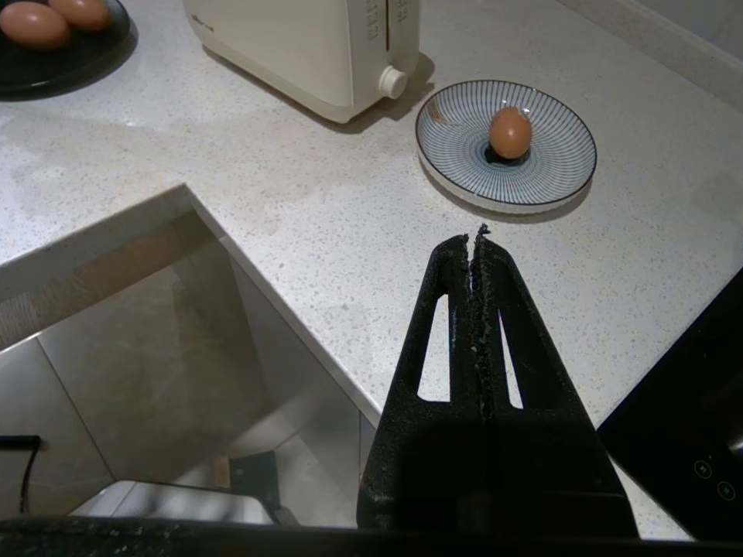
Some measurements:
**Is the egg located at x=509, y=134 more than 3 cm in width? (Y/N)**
Y

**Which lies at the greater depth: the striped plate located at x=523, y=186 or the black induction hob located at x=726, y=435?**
The striped plate

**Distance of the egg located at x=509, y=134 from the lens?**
48 cm

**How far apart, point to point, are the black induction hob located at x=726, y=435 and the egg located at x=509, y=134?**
31 cm

